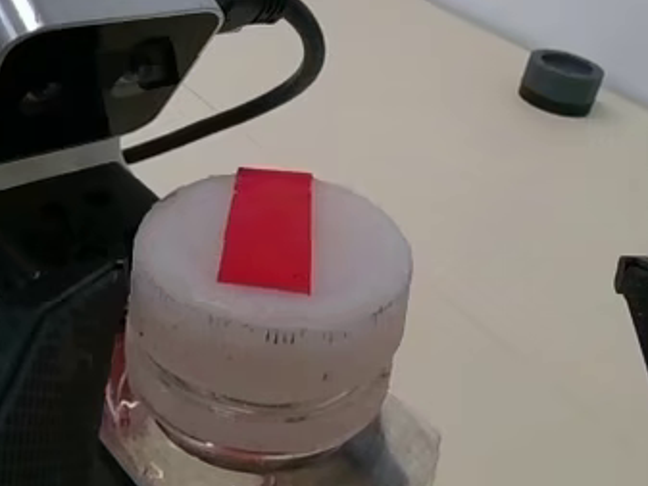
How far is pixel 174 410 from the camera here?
0.109 m

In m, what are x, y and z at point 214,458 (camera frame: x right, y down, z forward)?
(-0.016, 0.031, 0.110)

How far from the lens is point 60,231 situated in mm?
158

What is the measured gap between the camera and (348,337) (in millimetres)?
100

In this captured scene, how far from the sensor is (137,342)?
110 millimetres

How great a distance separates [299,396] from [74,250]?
7.4 cm

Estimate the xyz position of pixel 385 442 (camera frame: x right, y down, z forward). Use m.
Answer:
(0.010, 0.032, 0.122)

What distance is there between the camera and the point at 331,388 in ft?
0.339

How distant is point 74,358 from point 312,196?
0.051 m

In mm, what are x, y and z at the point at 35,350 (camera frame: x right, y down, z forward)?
(-28, 10, 72)

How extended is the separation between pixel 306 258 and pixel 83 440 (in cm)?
4.0

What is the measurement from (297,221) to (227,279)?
0.67 inches

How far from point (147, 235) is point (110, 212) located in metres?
0.061

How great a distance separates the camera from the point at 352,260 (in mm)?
109

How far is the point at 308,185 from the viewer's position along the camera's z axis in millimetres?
123

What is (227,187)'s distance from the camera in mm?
123

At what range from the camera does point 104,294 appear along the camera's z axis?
0.294 ft
